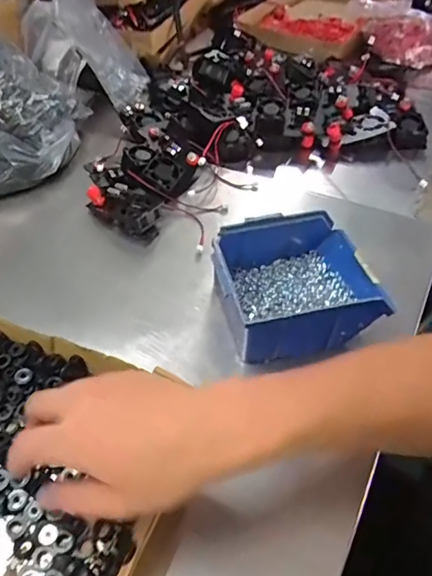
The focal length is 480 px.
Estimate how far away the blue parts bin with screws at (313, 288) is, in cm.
46.1
